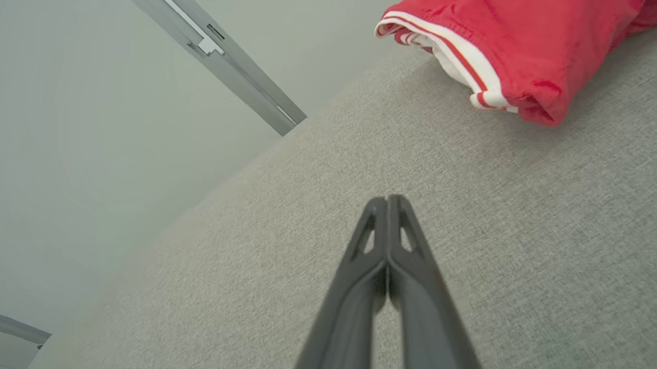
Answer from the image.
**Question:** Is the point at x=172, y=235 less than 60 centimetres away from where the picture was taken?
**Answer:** yes

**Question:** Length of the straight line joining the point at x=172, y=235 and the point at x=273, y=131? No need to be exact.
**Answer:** about 33 centimetres

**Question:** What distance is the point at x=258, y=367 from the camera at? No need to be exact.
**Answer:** about 23 centimetres

